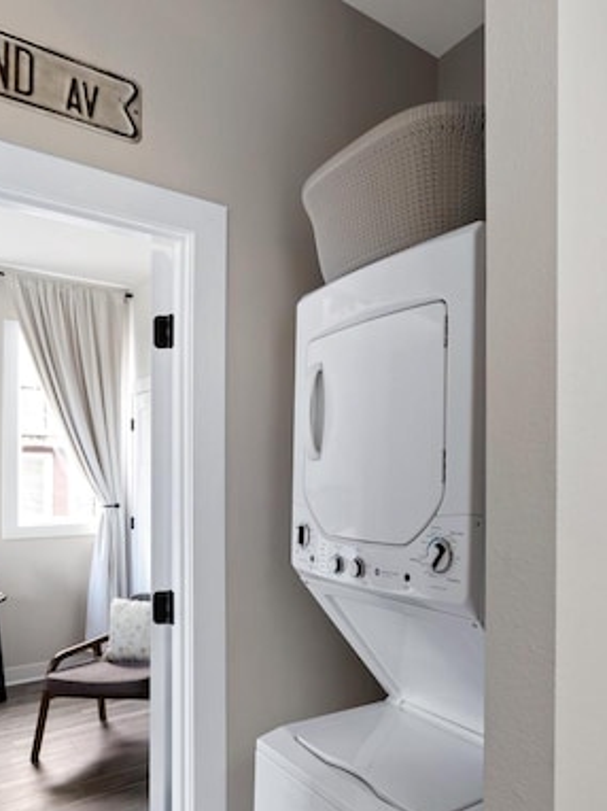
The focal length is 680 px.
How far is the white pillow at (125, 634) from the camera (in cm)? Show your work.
Opposite edges: (128, 597), (128, 663)
True size ≈ 32.6 cm
Size in the image = 663 − 597 = 66 px
Depth = focal length × true size / size in the image = 680 × 32.6 / 66 = 335.9 cm
